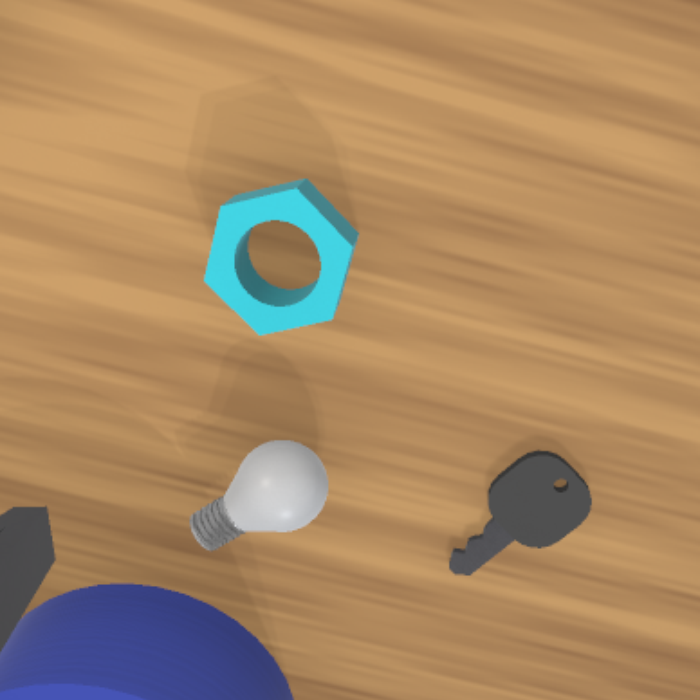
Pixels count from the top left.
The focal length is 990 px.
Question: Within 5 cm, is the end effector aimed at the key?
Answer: no

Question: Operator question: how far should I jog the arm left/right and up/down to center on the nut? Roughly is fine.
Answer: 4 cm left and 1 cm up

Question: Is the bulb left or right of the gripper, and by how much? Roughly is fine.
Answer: 4 cm left

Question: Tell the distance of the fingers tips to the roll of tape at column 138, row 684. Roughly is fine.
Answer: 14 cm

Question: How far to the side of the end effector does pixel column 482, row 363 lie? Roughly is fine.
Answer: 2 cm right

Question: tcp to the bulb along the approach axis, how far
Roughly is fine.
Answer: 10 cm

